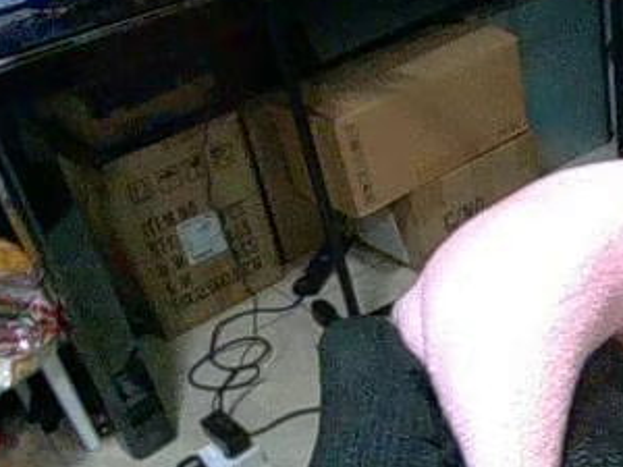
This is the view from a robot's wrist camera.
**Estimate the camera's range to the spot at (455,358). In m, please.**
0.068 m

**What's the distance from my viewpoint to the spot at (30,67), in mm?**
1183 mm

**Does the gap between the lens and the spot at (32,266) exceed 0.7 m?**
Yes

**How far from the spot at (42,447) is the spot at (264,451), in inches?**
16.7 in

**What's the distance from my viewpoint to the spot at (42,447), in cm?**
152.2 cm

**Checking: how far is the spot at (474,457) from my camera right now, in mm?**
63 mm

